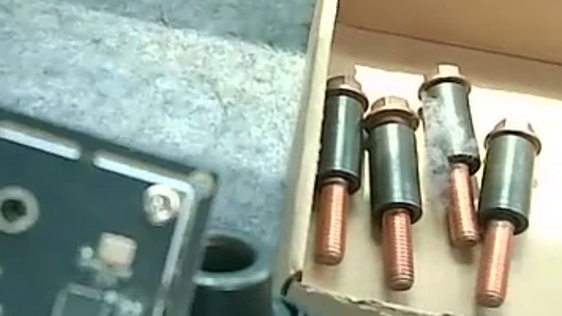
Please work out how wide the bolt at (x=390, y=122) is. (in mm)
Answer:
17 mm
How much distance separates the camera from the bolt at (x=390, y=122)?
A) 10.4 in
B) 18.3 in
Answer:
A)
